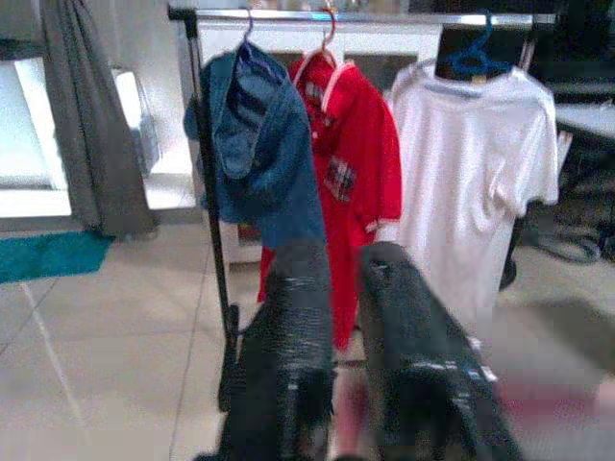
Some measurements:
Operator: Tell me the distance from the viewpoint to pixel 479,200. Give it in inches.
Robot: 34.1 in.
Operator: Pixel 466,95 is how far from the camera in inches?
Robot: 32.3 in.
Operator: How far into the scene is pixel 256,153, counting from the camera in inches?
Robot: 29.7 in.
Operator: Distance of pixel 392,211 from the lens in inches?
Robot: 29.9 in.
